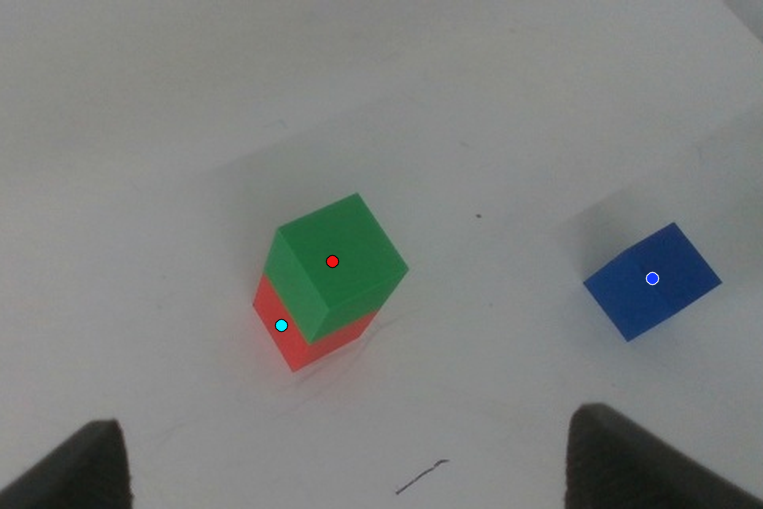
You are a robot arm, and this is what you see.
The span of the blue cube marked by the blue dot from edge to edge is 5 cm.
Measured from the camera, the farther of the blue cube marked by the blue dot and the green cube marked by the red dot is the blue cube.
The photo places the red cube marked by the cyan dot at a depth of 40 cm.
